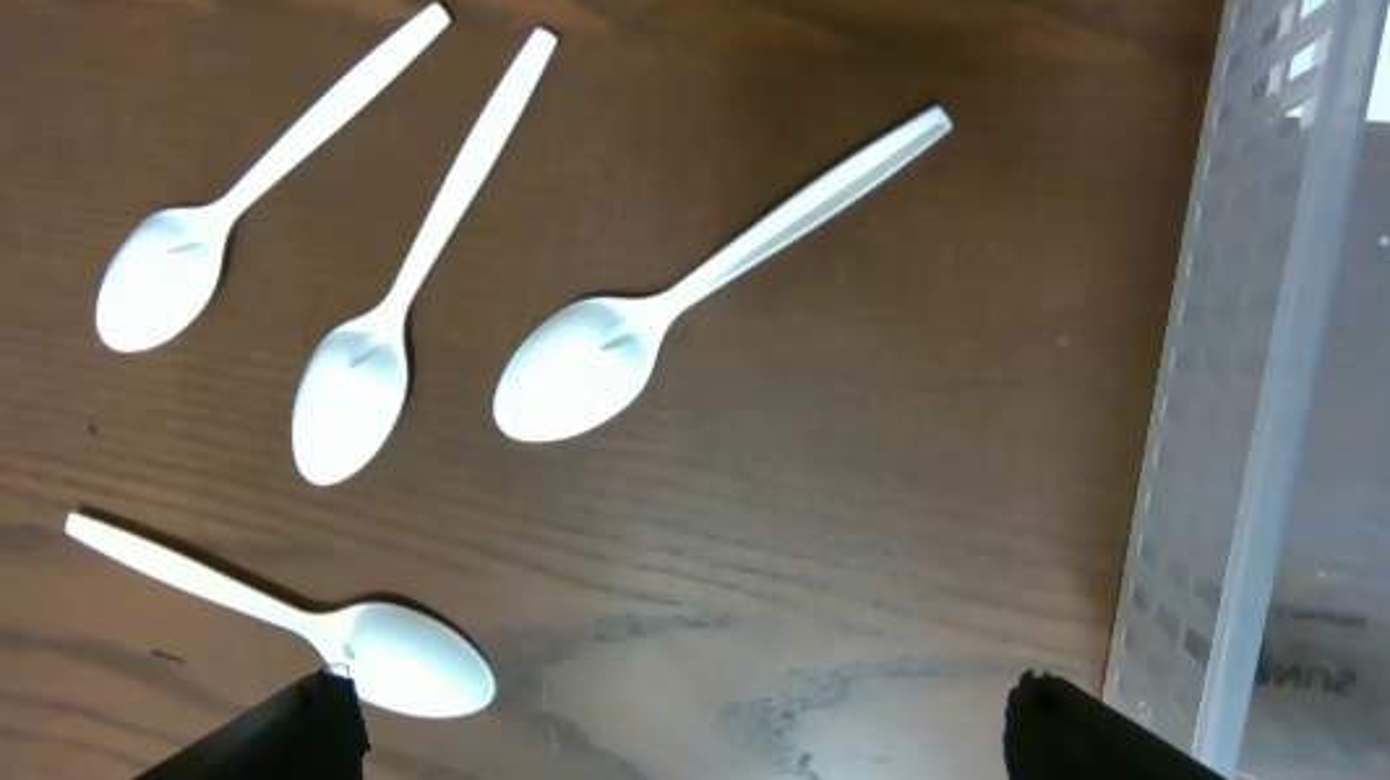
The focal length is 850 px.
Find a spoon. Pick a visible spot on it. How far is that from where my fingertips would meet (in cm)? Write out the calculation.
Where the fingertips would meet: at (666, 721), depth ≈ 9.5 cm
Spoon: at (577, 371), depth ≈ 27.4 cm
Ahead = object depth − fingertip depth = 27.4 − 9.5 = 17.9 cm
Right of the fingertips ≈ -3.1 cm
Down from the fingertips ≈ -5.0 cm
Total distance = √(ahead² + right² + down²) = √(17.9² + (-3.1)² + (-5.0)²) = 18.8 cm
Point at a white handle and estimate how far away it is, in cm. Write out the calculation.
Pixel: (402, 45)
Opposite edges: (224, 209), (443, 9)
Apparent span = √((443 − 224)² + (209 − 9)²) = 297 px
Physical span ≈ 10.1 cm
Distance = focal length × physical span ÷ apparent span = 850 × 10.1 ÷ 297 = 28.9 cm
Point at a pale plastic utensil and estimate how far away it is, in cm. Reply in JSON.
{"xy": [397, 650], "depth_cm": 29.1}
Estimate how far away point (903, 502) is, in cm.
26.4
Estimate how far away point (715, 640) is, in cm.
27.7
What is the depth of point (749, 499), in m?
0.27
